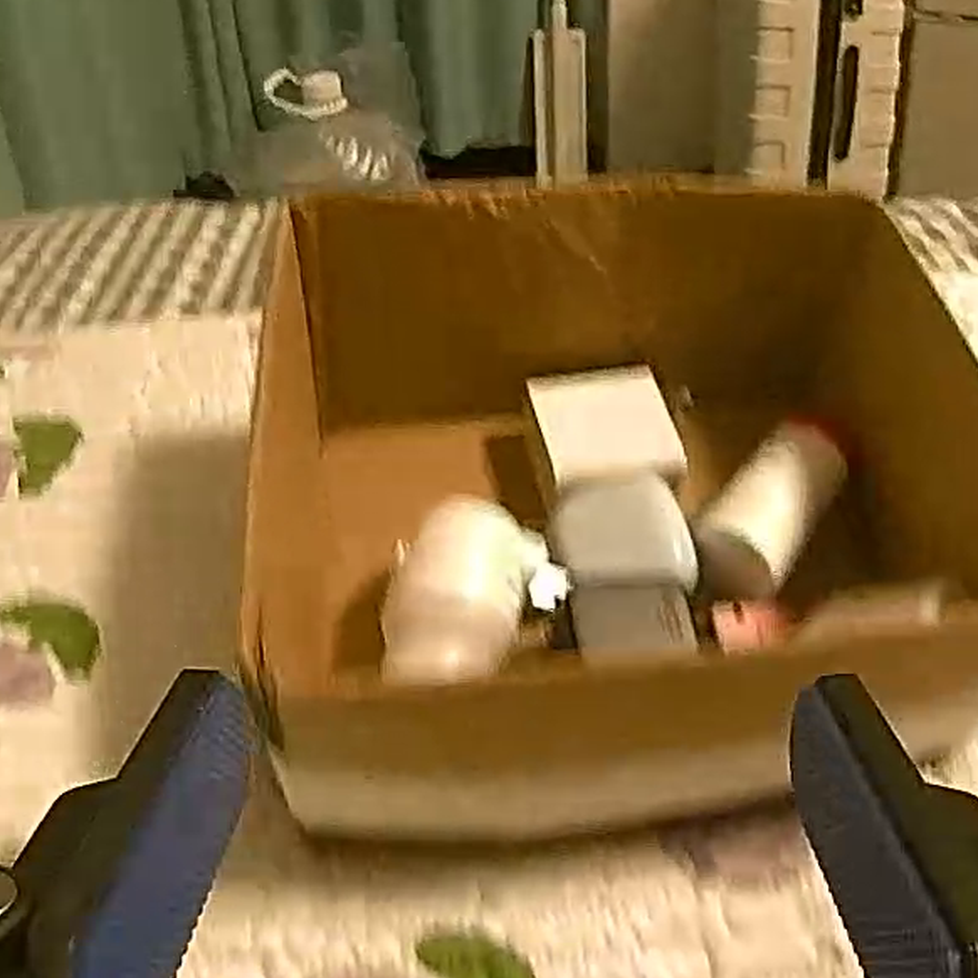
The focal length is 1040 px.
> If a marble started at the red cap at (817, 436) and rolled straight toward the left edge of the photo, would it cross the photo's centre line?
yes
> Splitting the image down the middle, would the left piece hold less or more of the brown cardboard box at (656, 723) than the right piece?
less
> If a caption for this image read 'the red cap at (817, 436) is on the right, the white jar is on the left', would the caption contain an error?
no
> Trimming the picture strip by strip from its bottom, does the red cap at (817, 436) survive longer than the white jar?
yes
